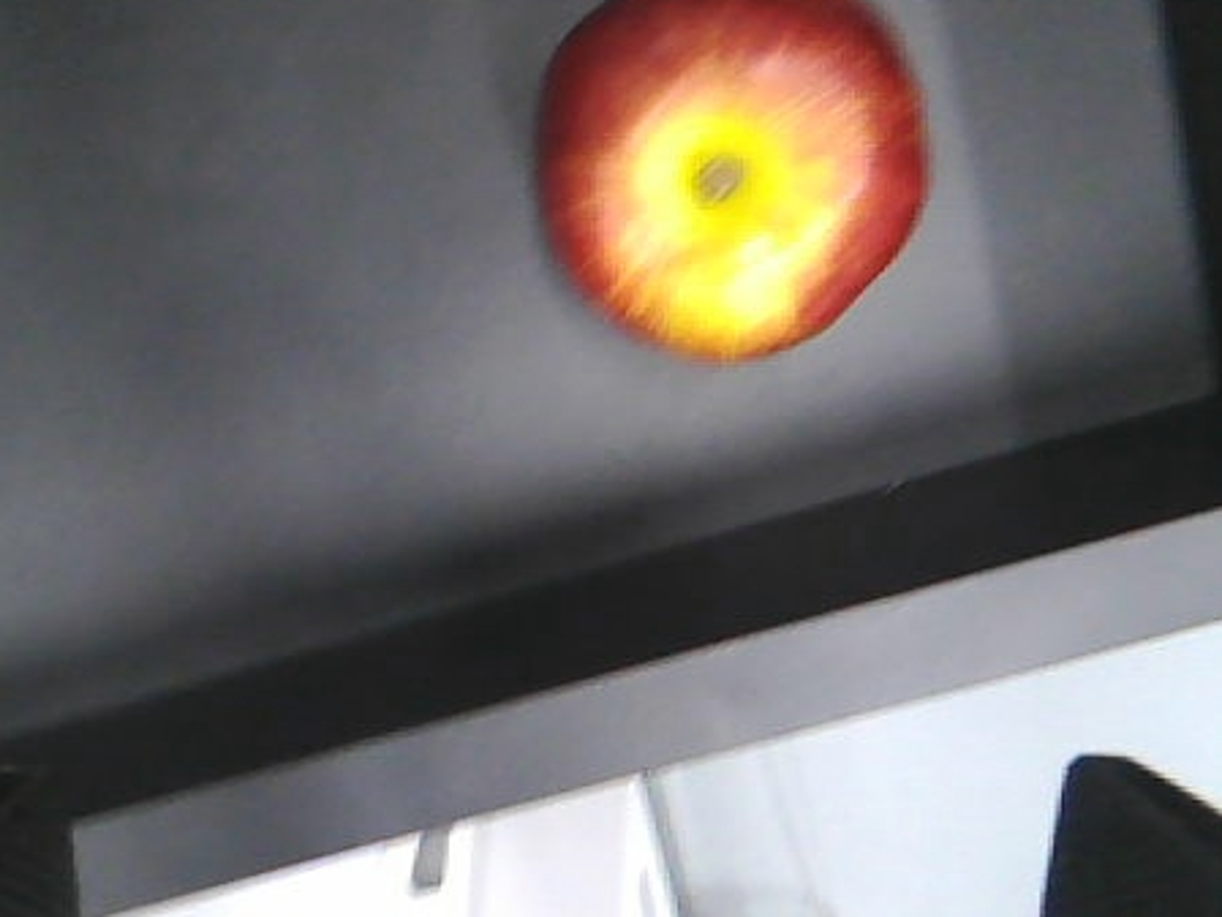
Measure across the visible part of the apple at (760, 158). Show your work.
Real size ≈ 7.0 cm
Edges: (537, 174), (923, 148)
Size in pixels = √((923 - 537)² + (174 - 148)²) = 387 px
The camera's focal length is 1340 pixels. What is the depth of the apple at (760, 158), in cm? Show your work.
Distance from the camera = focal length · real size / size in pixels = 1340 · 7.0 / 387 = 24.2 cm
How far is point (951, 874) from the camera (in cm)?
114.3
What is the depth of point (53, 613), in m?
0.35
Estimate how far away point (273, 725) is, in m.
0.30
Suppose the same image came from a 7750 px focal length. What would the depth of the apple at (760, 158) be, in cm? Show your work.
Distance from the camera = focal length · real size / size in pixels = 7750 · 7.0 / 387 = 140.2 cm
